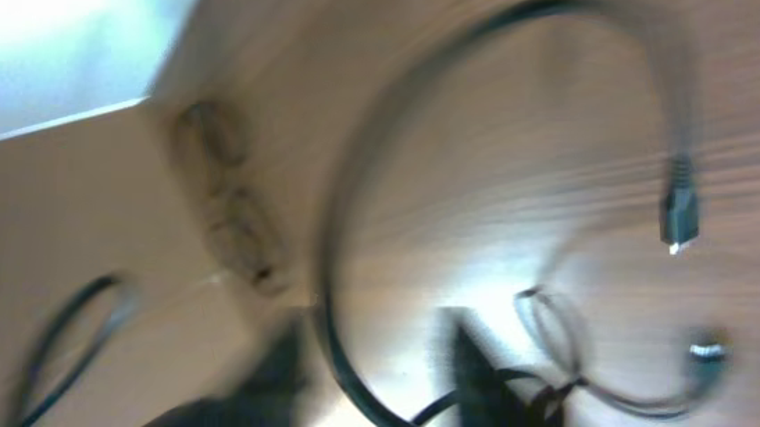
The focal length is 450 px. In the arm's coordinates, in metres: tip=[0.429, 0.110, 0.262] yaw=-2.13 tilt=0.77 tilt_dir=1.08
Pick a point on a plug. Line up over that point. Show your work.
Plug: at (678, 210)
Spot straight below the gripper: (691, 84)
Error right in the picture ≈ 0.015 m, after correcting for the viewing angle (in raw pixels, the point is left of the landing spot)
Error up in the picture ≈ -0.081 m
Picture right, in the arm's axes = (cos(yaw), sin(yaw)) = (cos(-2.13), sin(-2.13)) = (-0.531, -0.848)
Picture up, in the arm's axes = (-sin(yaw), cos(yaw)) = (0.848, -0.531)
Move = error right × picture right + error up × picture up = 0.015 × (-0.531, -0.848) + (-0.081) × (0.848, -0.531) = (-0.077, 0.030) m
Goal = tip + move = (0.429, 0.110) + (-0.077, 0.030) = (0.352, 0.140) m
Distance to move = √((-0.077)² + 0.030²) = 0.083 m
Already lined up (within 0.02 m)? 0.083 ≥ 0.02, so no
